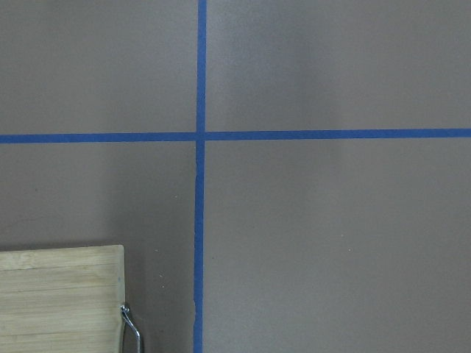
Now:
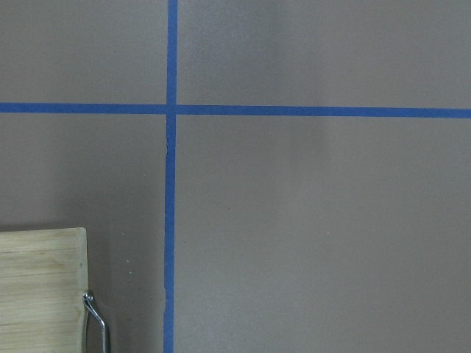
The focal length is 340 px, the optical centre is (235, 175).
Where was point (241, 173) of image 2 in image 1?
[264, 194]
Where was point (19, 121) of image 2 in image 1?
[67, 149]
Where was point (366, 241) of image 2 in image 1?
[387, 259]
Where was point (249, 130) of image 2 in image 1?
[272, 154]
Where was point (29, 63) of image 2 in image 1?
[76, 98]
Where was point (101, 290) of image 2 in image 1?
[136, 303]
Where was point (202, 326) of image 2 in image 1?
[229, 339]
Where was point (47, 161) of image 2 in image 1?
[90, 184]
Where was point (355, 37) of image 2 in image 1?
[371, 65]
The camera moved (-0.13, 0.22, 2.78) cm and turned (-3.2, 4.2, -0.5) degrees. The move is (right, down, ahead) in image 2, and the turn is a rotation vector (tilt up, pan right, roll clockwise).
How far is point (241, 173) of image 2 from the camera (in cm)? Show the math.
Match in image 1: (264, 194)
Lens distortion: small
With the camera's turn undone = (264, 194) rotated by (3.2, -4.2, 0.5) degrees = (239, 175)
Parallax in x = 239 − 241 = -2 px, too small to triangulate
Depth by eye ≈ 35.9 cm
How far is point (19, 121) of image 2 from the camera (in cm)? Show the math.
Match in image 1: (67, 149)
Lens distortion: small
With the camera's turn undone = (67, 149) rotated by (3.2, -4.2, 0.5) degrees = (34, 127)
Parallax in x = 34 − 19 = 15 px
Pixels from centre = 34 − 235 = -201 px
Depth = (focal length × move right − pixels from centre × move ahead) ÷ parallax = (340 × (-0.13) − (-201) × 2.78) ÷ 15 = (-44.2 − (-558.78)) ÷ 15 = 514.58 ÷ 15 = 34.3 cm
